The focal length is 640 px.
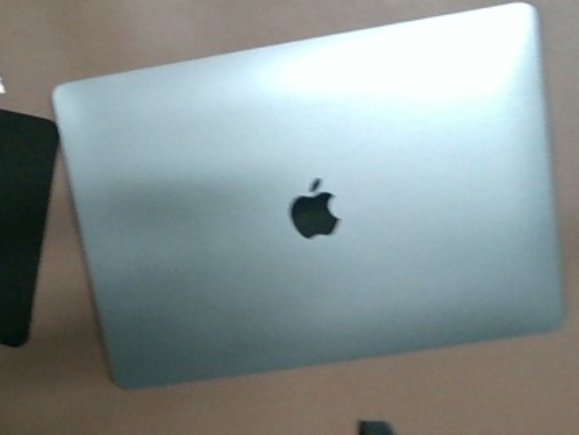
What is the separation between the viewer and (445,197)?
0.418 metres

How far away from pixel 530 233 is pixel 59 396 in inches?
13.28

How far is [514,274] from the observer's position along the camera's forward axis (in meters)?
0.430

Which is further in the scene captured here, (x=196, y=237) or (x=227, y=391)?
(x=227, y=391)

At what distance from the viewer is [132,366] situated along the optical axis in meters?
0.431

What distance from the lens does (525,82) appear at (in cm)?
40.7

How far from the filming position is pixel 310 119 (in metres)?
0.404

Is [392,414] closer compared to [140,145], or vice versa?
[140,145]

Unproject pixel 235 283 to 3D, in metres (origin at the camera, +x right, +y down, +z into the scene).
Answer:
(-0.037, 0.043, 0.421)

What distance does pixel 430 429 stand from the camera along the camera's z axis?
1.495 feet

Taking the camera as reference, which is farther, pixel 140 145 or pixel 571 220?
pixel 571 220

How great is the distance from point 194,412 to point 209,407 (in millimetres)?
11

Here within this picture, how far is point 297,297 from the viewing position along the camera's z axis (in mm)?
425

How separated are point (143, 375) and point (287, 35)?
0.247 meters

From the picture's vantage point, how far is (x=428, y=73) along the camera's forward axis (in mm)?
403

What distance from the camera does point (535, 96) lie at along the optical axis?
1.342 feet

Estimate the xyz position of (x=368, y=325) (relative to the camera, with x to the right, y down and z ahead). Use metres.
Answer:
(0.051, 0.072, 0.432)

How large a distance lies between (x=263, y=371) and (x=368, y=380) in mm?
73

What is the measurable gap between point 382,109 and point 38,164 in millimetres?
227

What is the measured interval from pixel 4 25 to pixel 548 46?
1.132 feet

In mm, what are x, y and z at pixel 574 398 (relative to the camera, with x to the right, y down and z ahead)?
(192, 122, 456)
